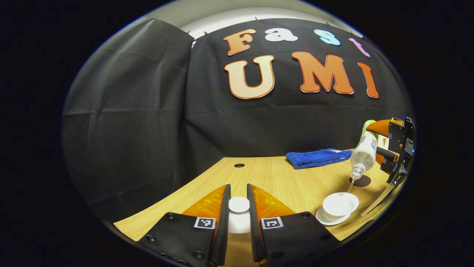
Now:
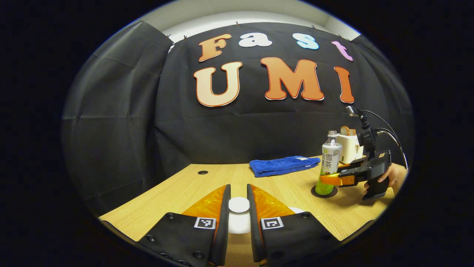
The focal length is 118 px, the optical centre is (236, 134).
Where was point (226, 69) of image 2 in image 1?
[259, 62]
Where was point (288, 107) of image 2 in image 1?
[322, 100]
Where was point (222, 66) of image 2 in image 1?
[254, 60]
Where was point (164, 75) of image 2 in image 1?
[192, 69]
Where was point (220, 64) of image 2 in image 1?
[250, 57]
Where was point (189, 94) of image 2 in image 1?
[221, 87]
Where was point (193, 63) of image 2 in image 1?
[221, 57]
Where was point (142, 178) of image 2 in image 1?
[173, 173]
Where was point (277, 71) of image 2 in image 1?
[308, 65]
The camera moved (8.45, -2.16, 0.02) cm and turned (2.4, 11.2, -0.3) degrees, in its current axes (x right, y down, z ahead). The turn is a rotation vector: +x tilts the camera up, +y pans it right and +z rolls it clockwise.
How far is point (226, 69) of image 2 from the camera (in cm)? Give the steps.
In image 1: (259, 62)
Lens distortion: too large to triangulate
Estimated depth ≈ 65.8 cm
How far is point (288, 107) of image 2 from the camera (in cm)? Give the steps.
In image 1: (322, 100)
Lens distortion: too large to triangulate
Estimated depth ≈ 61.8 cm
